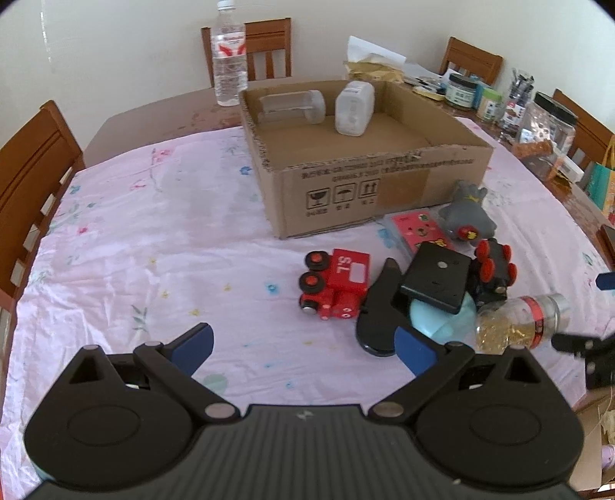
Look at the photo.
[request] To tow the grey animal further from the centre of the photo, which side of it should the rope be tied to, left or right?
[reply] right
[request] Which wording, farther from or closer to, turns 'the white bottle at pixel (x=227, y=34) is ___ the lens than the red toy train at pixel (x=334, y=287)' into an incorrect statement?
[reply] closer to
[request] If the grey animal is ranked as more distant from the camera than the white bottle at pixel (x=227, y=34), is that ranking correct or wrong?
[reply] wrong
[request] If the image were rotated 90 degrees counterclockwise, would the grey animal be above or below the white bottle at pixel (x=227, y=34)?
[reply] above
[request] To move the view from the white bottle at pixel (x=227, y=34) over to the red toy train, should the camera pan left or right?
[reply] right
